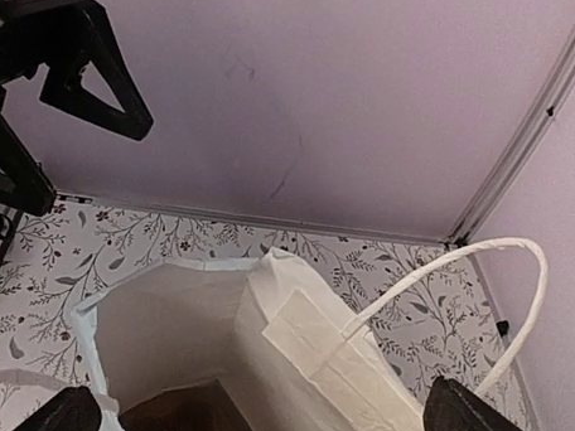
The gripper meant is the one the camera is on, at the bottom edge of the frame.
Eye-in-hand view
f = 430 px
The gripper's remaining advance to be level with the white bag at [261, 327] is 136 mm.
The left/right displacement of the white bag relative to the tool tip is 4 mm right.
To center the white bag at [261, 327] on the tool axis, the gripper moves 4 mm right and 99 mm down.
